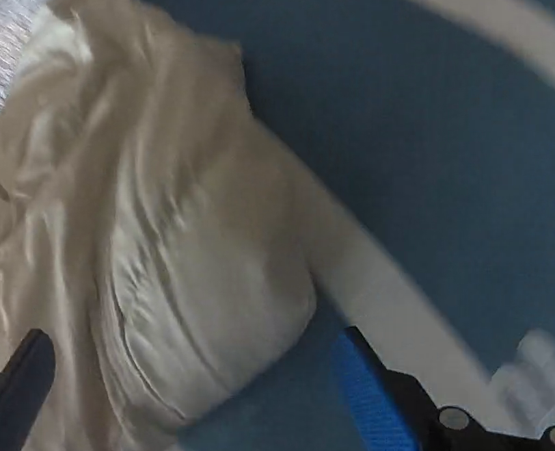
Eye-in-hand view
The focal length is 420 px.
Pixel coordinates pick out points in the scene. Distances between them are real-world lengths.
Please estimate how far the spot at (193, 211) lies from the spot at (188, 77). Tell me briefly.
roughly 5.4 centimeters
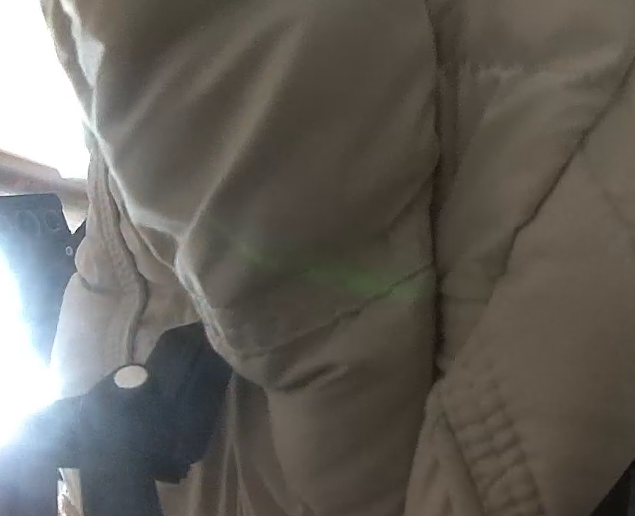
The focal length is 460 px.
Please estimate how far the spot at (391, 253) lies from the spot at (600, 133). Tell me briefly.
roughly 3.9 centimeters
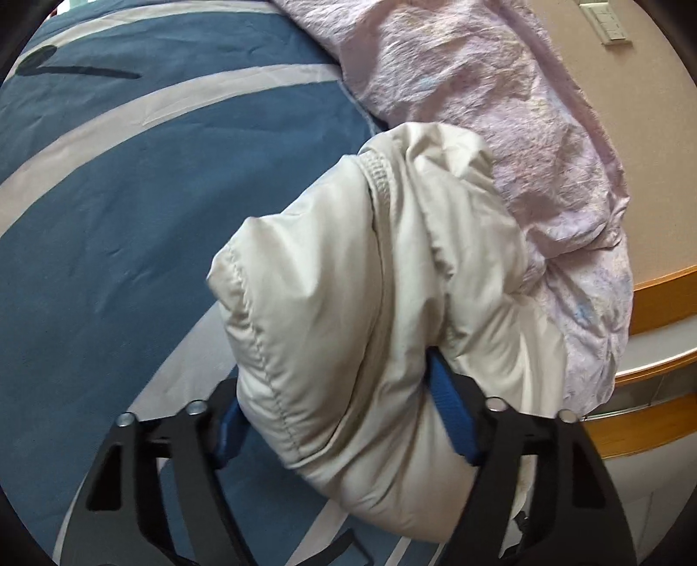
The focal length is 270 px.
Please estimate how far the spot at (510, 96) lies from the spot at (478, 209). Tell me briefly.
roughly 23.8 centimeters
